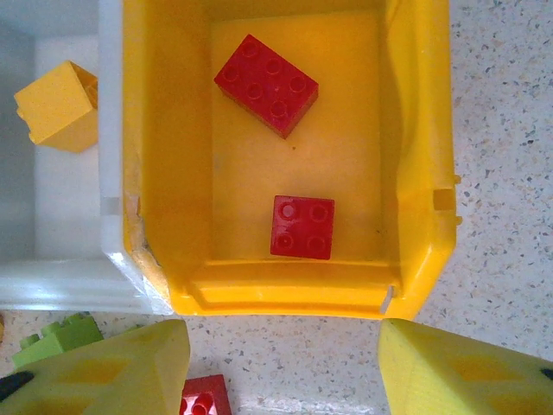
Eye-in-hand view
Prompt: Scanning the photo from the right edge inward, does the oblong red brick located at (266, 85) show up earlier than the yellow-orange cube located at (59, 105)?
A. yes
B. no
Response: A

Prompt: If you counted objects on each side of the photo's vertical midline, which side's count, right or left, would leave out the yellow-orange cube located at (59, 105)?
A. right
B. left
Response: A

